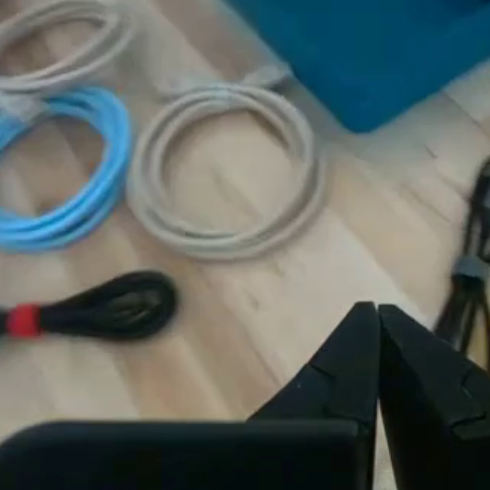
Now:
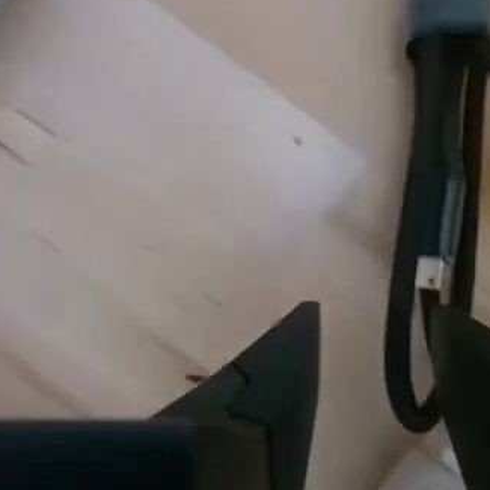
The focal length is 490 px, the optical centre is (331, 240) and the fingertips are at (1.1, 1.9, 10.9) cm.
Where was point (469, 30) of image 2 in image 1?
[474, 277]
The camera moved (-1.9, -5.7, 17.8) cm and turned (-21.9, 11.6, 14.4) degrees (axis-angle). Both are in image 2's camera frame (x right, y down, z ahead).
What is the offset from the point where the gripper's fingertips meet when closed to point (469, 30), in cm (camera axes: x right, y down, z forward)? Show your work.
Match in image 1: (474, 277)
Lens distortion: small
With the camera's turn undone = (474, 277) rotated by (21.9, -11.6, -14.4) degrees = (357, 63)
Disparity in x = 357 - 469 = -112 px
Pixels from centre = 357 - 331 = 26 px
Depth = (focal length * move right - pixels from centre * move ahead) / disparity = (490 * (-1.9) - 26 * 17.8) / (-112) = (-931 - 462.8) / (-112) = -1393.8 / (-112) = 12.4 cm
Right of the camera = (x - centre x) * depth / focal length = (469 - 331) * 12.4 / 490 = 3.5 cm
Down from the camera = (y - centre y) * depth / focal length = (30 - 240) * 12.4 / 490 = -5.3 cm
Offset = (right, down, depth) - fingertips = (3.5, -5.3, 12.4) - (1.1, 1.9, 10.9) = (2.4, -7.2, 1.5) cm
If I closed now, would that point be between the fingertips? no
